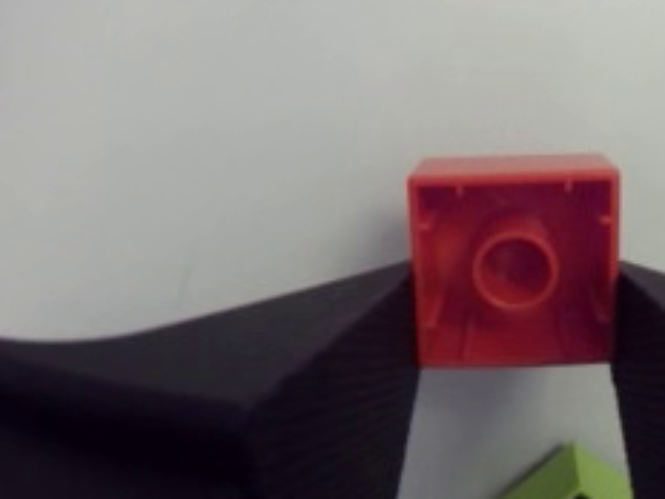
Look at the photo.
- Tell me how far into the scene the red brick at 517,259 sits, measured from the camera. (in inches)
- Approximately 3.9 inches
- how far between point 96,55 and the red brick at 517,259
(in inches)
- Approximately 4.6 inches
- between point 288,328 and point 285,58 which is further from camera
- Point 285,58
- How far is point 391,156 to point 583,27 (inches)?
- Approximately 1.9 inches
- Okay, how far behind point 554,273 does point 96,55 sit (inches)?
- Approximately 2.5 inches
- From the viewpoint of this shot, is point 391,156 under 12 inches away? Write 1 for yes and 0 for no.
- 1
